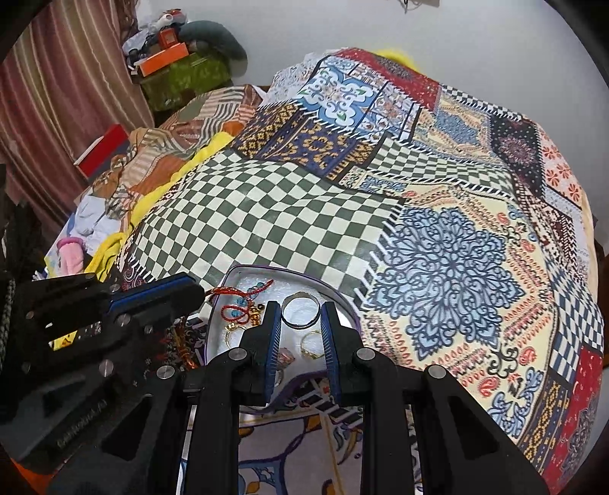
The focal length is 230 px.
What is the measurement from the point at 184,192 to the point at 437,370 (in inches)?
10.88

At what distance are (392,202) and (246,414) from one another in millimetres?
221

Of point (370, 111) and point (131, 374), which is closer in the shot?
point (131, 374)

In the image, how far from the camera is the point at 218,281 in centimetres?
18.8

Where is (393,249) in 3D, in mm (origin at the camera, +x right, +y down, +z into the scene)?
(74, -2, 171)

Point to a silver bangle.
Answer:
[301,313]

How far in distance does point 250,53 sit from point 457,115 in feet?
4.349

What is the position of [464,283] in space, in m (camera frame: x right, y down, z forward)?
(0.127, 0.024, 0.144)

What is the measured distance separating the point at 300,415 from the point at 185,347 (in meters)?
0.103

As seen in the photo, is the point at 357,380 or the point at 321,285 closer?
the point at 357,380

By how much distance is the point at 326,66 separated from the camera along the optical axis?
1.113 ft

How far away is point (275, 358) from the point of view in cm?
8.5

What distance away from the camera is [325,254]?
182mm

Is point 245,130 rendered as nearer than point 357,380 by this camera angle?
No

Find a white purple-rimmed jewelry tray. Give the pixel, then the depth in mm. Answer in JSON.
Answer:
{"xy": [244, 274], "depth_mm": 163}

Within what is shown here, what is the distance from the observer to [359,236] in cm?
18.1

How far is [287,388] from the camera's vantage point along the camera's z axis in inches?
4.64

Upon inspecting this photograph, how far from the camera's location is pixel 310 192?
0.235 m

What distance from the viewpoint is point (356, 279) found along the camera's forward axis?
0.171 m

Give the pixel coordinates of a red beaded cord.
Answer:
(232, 293)
